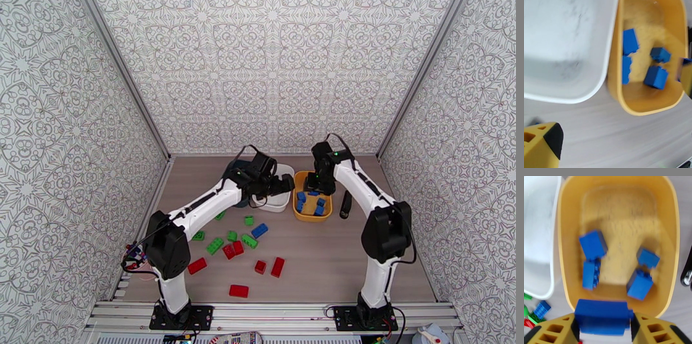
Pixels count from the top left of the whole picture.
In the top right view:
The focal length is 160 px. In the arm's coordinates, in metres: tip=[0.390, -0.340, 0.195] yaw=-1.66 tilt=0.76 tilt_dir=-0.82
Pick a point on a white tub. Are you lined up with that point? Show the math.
White tub: at (556, 19)
Going straight down, the gripper lands at: (575, 104)
Gap right in the picture ≈ -0.021 m
Gap up in the picture ≈ 0.126 m
Picture right, in the arm's axes = (cos(yaw), sin(yaw)) = (cos(-1.66), sin(-1.66)) = (-0.089, -0.996)
Picture up, in the arm's axes = (-sin(yaw), cos(yaw)) = (0.996, -0.089)
Move = gap right * picture right + gap up * picture up = -0.021 * (-0.089, -0.996) + 0.126 * (0.996, -0.089) = (0.127, 0.010) m
Goal = tip + move = (0.390, -0.340) + (0.127, 0.010) = (0.517, -0.330) m
Length of the move = sqrt(0.127^2 + 0.010^2) = 0.127 m
Lined up (within 0.02 m)? 0.127 >= 0.02, so no
